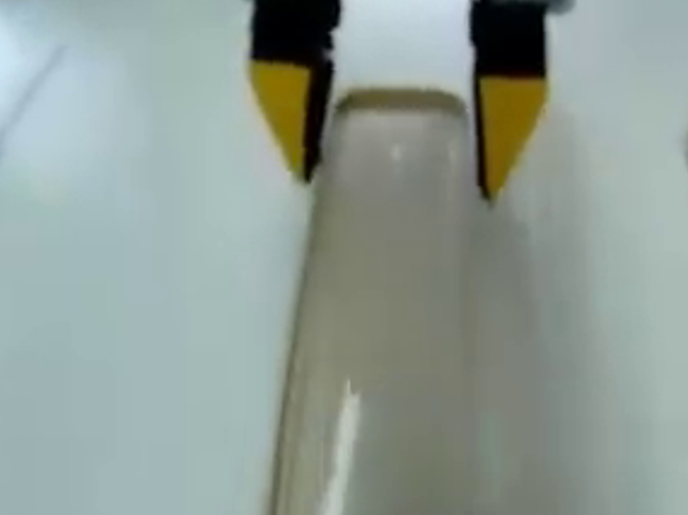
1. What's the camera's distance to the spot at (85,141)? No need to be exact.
About 10in.
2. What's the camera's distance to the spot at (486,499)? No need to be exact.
About 5in.
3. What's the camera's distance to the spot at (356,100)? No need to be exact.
About 8in.
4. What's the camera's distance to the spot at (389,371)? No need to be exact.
About 5in.
